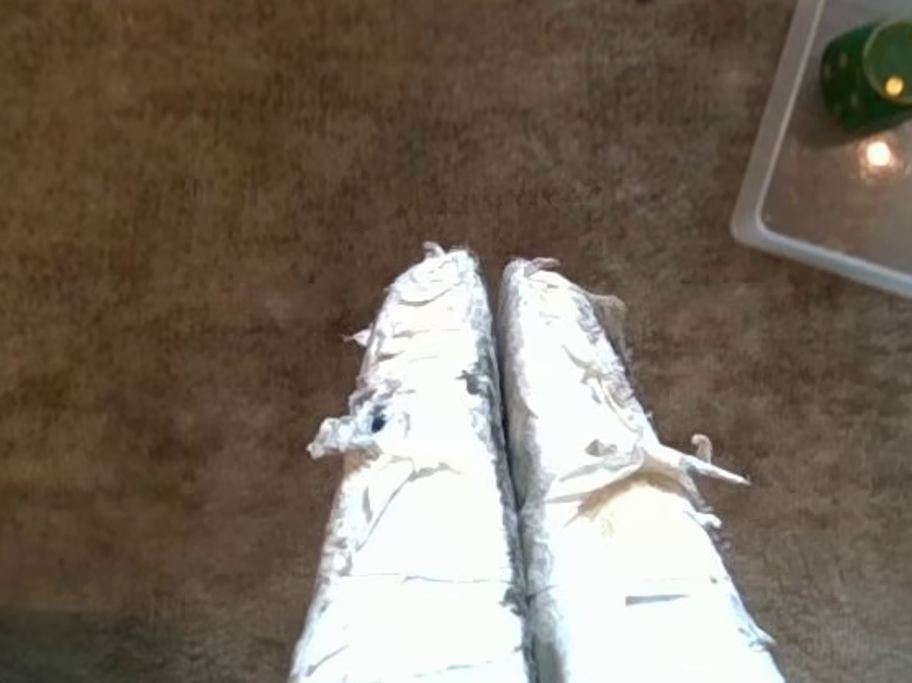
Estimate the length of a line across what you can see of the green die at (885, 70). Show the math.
Physical size ≈ 5.1 cm
Edge pixels: (870, 25), (902, 121)
Size in the image = sqrt((902 - 870)^2 + (121 - 25)^2) = 101 px
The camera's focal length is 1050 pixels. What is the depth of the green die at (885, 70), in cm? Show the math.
Distance from the camera = focal length * physical size / size in the image = 1050 * 5.1 / 101 = 53.0 cm
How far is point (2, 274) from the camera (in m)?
0.588
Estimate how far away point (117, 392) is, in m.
0.585
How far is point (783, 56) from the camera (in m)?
0.561
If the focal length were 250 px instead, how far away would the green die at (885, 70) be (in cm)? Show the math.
Distance from the camera = focal length * physical size / size in the image = 250 * 5.1 / 101 = 12.6 cm
